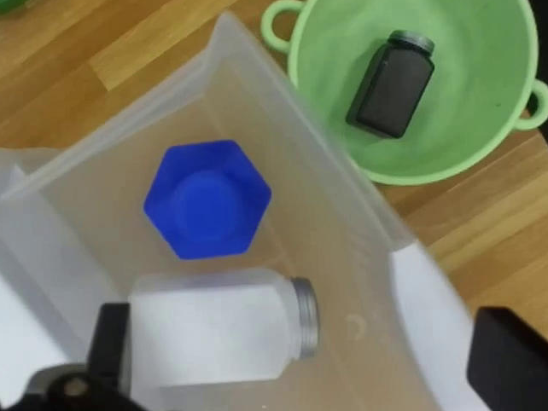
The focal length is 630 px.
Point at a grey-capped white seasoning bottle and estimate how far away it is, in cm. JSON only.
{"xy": [209, 330], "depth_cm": 21.9}
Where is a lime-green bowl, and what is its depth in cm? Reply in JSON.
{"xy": [477, 78], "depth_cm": 44.7}
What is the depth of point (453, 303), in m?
0.186
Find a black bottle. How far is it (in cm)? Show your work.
Pixel: (395, 88)
Opposite edges: (371, 132), (416, 34)
Size in the image = sqrt((416 - 371)^2 + (132 - 34)^2) = 108 px
Physical size ≈ 7.0 cm
Distance from the camera = focal length * physical size / size in the image = 630 * 7.0 / 108 = 40.8 cm
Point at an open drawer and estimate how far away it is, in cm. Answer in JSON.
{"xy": [341, 401], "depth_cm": 26.4}
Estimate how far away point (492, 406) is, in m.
0.150
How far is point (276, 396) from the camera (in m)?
0.264
